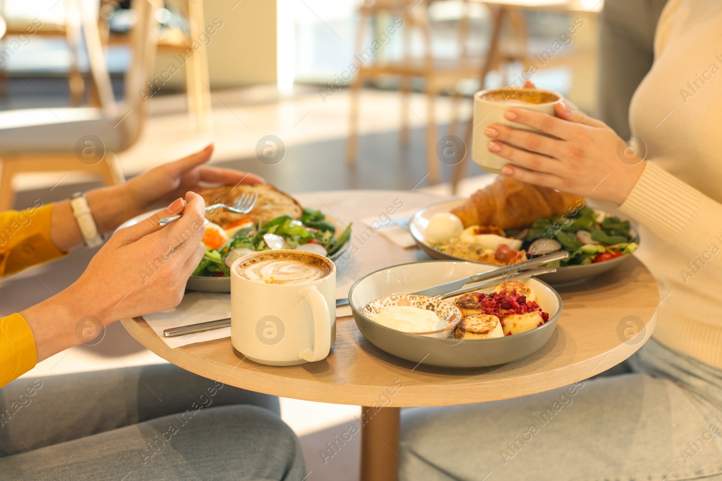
- the white ceramic mug at x=282, y=316 grip opening: 0.085 m
- the silver fork distance from viewpoint: 1.036 m
- longest side of the knife on table at x=483, y=276: 0.221 m
